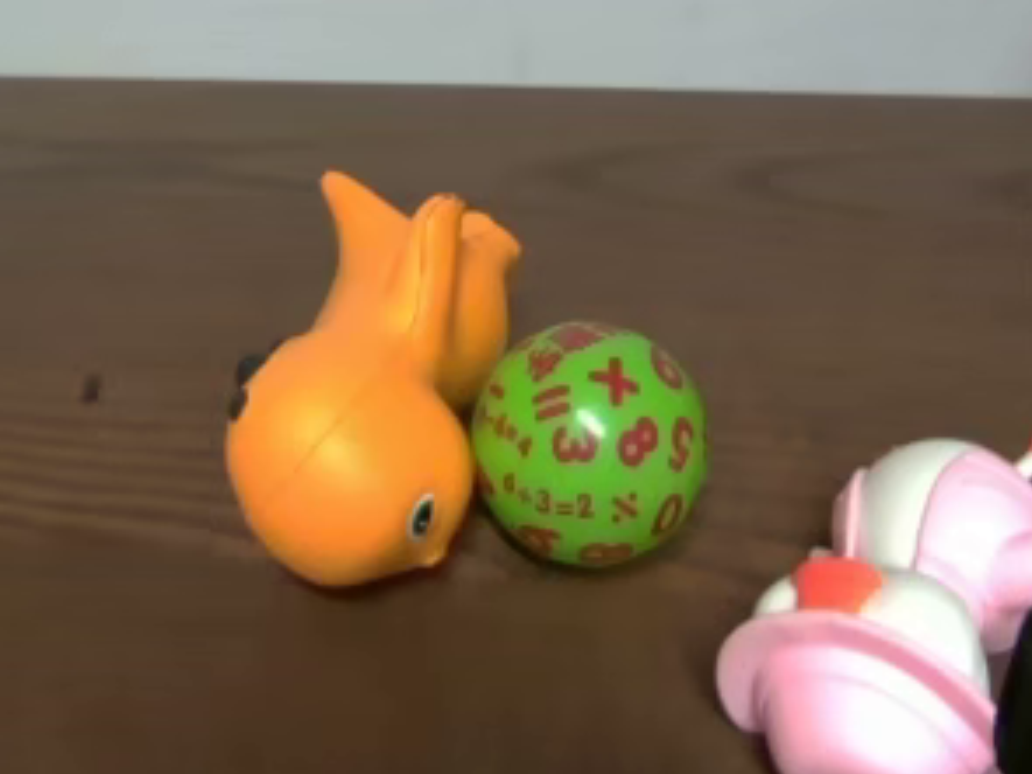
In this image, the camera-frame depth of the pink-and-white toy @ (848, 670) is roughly 24 centimeters.
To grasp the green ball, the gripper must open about 6 centimeters.
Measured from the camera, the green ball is 30 centimeters away.
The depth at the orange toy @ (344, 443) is 29 centimeters.
